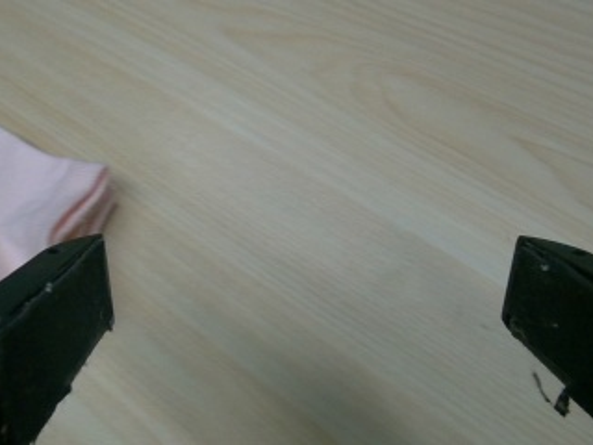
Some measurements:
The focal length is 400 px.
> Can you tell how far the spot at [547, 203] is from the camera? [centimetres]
17.5 centimetres
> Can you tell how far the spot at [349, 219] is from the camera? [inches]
6.7 inches
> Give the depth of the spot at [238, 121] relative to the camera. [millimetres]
193 millimetres
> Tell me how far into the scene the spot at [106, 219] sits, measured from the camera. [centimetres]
16.9 centimetres
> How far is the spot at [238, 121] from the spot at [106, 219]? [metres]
0.076 metres
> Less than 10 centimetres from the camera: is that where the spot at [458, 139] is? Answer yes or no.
no
